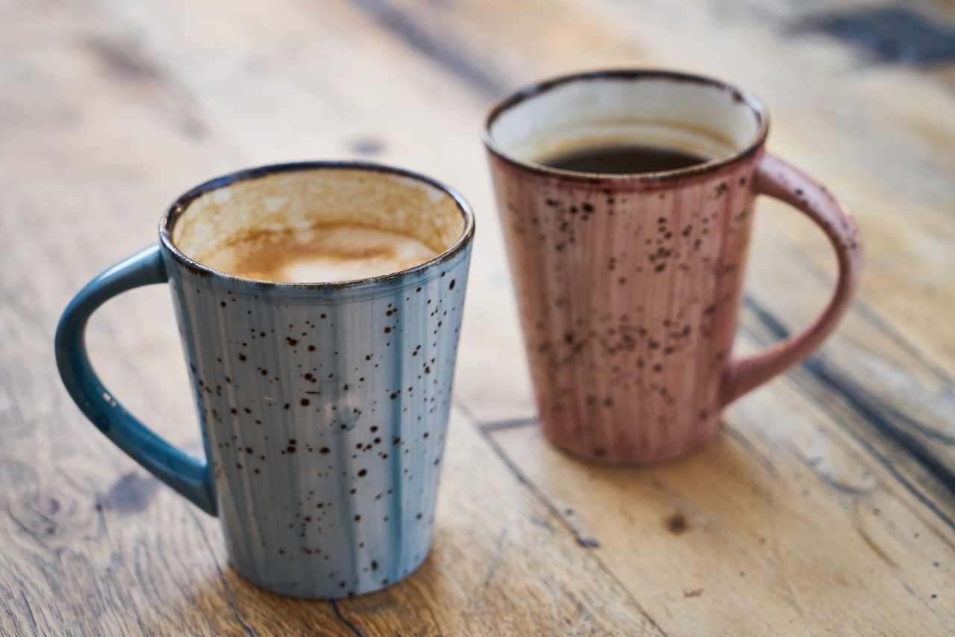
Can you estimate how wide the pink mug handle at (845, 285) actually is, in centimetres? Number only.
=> 4.3
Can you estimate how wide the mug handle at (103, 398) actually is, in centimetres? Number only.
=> 4.4
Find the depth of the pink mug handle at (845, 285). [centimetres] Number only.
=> 49.3
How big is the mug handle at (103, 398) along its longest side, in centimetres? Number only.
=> 7.5
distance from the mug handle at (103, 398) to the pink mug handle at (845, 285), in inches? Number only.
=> 9.0
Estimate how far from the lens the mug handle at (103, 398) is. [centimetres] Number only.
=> 45.7
